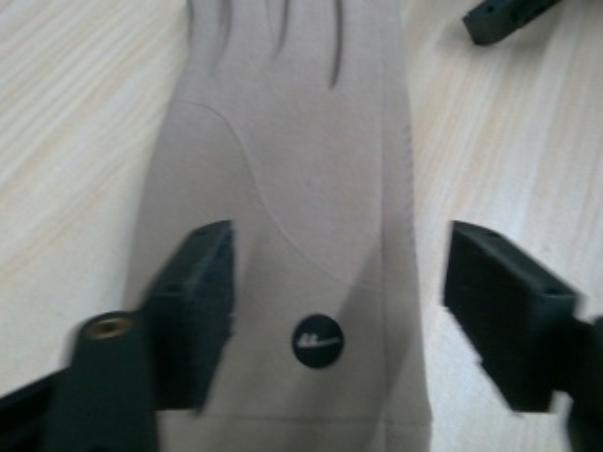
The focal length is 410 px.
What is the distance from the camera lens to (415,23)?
0.681 ft

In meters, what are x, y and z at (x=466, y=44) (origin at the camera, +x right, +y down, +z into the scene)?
(0.083, -0.091, 0.203)

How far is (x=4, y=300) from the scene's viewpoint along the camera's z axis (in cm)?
13.8

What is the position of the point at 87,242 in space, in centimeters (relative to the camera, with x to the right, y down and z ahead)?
(-7.7, 0.6, 14.8)

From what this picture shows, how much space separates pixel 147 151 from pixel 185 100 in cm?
2.8

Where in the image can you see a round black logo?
[317,341]

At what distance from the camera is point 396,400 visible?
0.412 feet

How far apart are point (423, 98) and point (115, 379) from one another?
0.174 meters

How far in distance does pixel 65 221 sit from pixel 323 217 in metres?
0.096

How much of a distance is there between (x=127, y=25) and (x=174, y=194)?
9.5cm

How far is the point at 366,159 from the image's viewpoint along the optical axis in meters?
0.172

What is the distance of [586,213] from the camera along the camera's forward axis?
0.552ft

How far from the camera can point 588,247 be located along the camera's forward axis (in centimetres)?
16.2

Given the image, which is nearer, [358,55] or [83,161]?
[83,161]

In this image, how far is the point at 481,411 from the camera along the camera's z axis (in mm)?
135

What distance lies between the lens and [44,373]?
0.427 ft

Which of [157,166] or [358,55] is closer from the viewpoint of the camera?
[157,166]

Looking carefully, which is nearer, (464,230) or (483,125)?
(464,230)

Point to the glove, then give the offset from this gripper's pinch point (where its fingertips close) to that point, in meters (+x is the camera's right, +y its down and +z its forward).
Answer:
(283, 161), offset (-0.018, -0.034, 0.056)
